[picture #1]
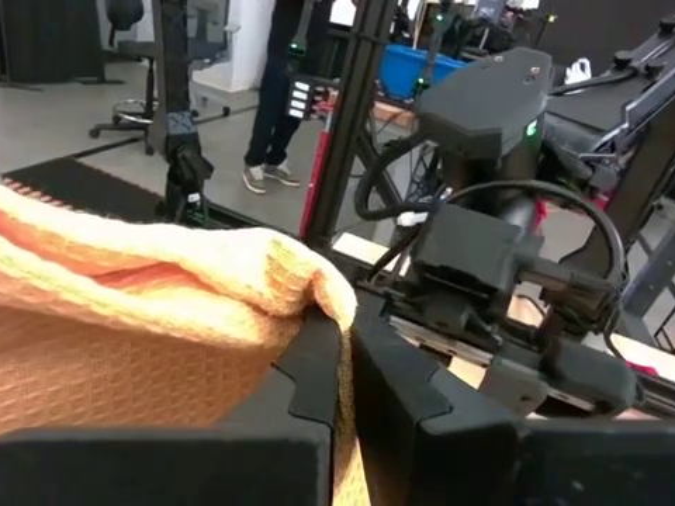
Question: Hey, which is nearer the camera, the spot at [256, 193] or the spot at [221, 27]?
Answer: The spot at [256, 193]

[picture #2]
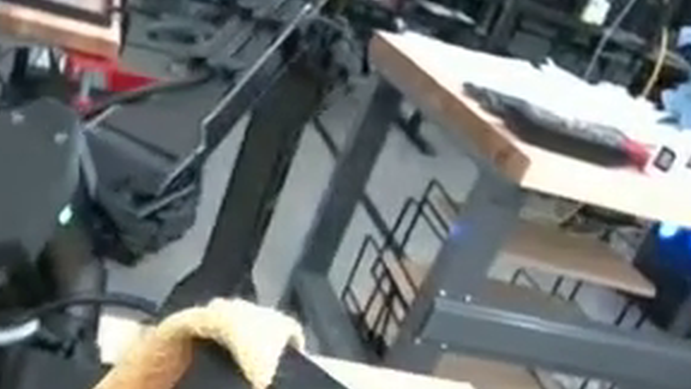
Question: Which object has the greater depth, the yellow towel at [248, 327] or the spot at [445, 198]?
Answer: The spot at [445, 198]

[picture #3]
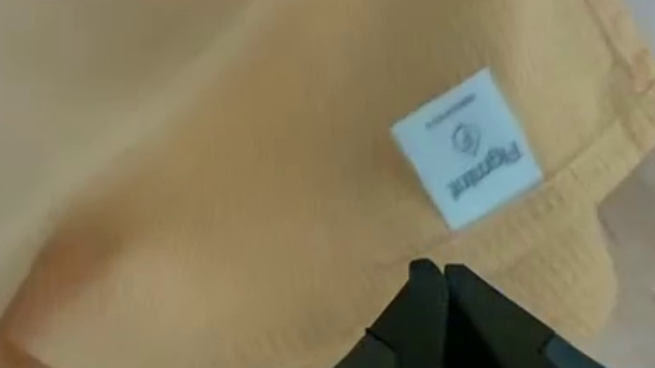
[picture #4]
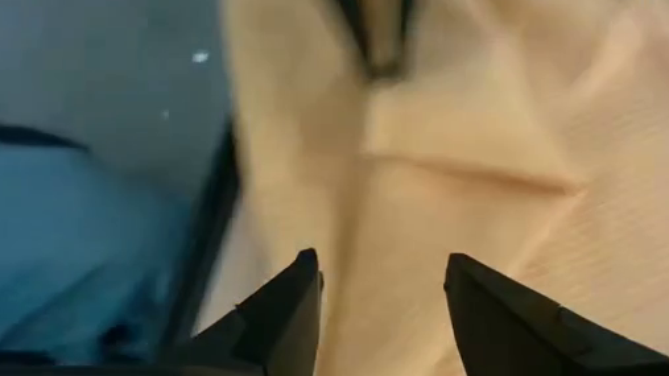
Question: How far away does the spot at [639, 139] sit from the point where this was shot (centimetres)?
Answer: 18.8 centimetres

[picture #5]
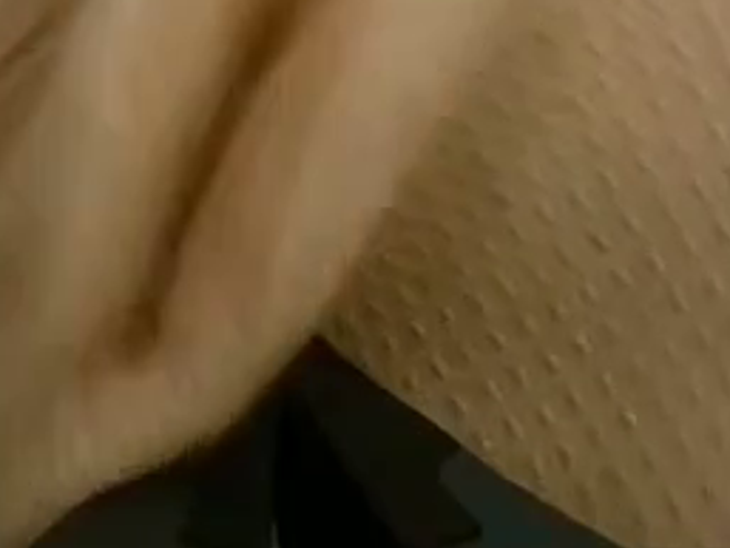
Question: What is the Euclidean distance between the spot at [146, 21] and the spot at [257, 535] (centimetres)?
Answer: 6.7 centimetres

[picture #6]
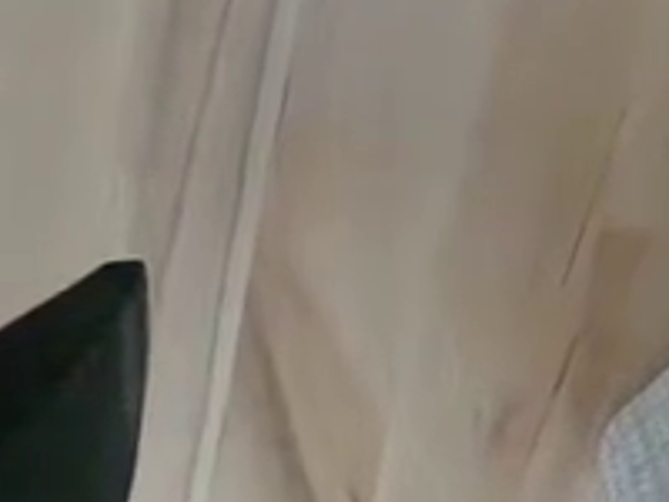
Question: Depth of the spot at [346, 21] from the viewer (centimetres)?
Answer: 29.2 centimetres

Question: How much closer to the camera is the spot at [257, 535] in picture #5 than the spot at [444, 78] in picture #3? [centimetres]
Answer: 8.3 centimetres

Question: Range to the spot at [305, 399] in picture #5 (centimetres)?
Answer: 8.6 centimetres

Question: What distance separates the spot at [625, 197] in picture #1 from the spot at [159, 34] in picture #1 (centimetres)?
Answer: 60.6 centimetres

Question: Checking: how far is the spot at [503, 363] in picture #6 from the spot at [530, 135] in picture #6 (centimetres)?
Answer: 6.3 centimetres

